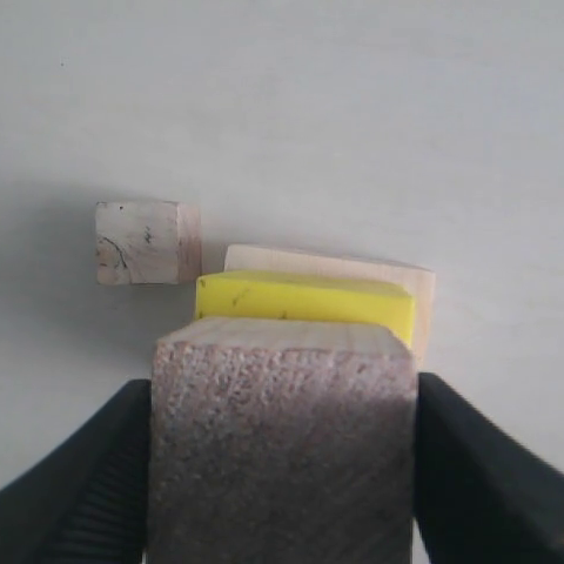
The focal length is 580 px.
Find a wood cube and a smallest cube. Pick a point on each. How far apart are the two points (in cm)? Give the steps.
Wood cube: pixel (282, 420), depth ≈ 10.2 cm
Smallest cube: pixel (147, 240), depth ≈ 27.4 cm
Difference in the image plane ≈ 7.2 cm
Depth difference = 27.4 - 10.2 = 17.2 cm
Distance = √(difference in the image plane² + depth difference²) = √(7.2² + 17.2²) = 18.6 cm
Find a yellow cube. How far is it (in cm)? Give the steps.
Pixel: (235, 293)
Edge pixels: (196, 287), (414, 316)
Span in the image = √((414 - 196)² + (316 - 287)²) = 220 px
Physical span ≈ 6.1 cm
Distance from the camera = focal length · physical span / span in the image = 580 · 6.1 / 220 = 16.1 cm
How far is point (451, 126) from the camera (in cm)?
28.8
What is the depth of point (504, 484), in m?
0.07
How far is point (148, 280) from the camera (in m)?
0.27
